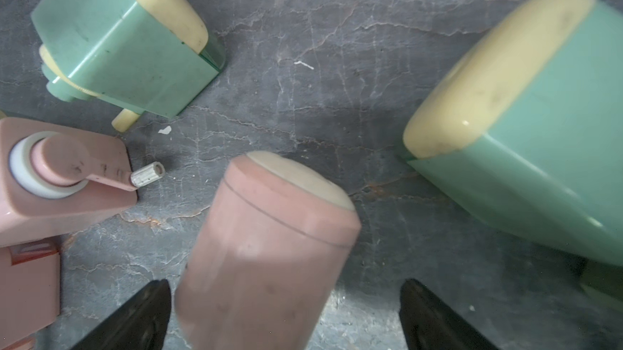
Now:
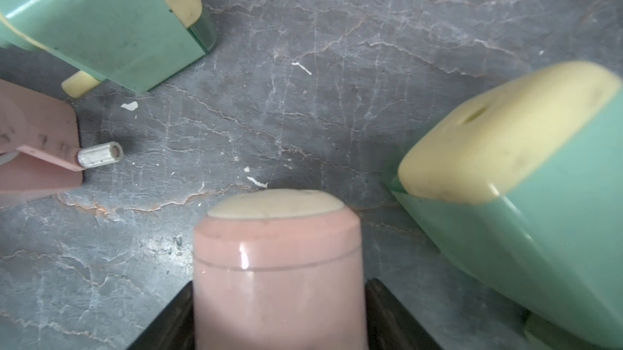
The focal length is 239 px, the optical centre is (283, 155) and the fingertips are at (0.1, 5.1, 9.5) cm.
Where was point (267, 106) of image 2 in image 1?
[278, 106]
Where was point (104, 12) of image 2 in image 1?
[133, 56]
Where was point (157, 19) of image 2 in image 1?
[173, 52]
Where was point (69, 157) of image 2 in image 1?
[124, 180]
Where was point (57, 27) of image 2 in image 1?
[102, 76]
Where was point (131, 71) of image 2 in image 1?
[160, 100]
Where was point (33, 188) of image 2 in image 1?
[101, 208]
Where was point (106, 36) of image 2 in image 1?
[137, 75]
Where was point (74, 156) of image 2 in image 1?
[128, 178]
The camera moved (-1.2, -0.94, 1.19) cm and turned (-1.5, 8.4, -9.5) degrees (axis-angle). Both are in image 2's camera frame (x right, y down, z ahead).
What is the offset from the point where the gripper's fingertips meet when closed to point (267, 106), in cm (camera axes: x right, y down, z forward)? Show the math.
Same point in image 1: (278, 106)
Lens distortion: small, but non-square pixels can throw off triangulation
Depth by eye ~ 15.4 cm
Right of the camera ~ -1.1 cm
Down from the camera ~ -3.0 cm
Offset = (right, down, depth) - fingertips = (-1.1, -3.0, 15.4) - (0.1, 5.1, 9.5) = (-1.2, -8.1, 5.9) cm
Between the fingers? no
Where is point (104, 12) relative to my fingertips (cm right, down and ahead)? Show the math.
Same point in image 1: (133, 56)
Lens distortion: small
Corrected for the turn = (133, 56) rotated by (1.5, -8.4, 9.5) degrees = (99, 8)
Disparity in x = 99 - 104 = -5 px, too small to triangulate
Depth by eye ~ 9.7 cm
Right of the camera ~ -7.2 cm
Down from the camera ~ -5.4 cm
Offset = (right, down, depth) - fingertips = (-7.2, -5.4, 9.7) - (0.1, 5.1, 9.5) = (-7.3, -10.5, 0.2) cm
Between the fingers? no
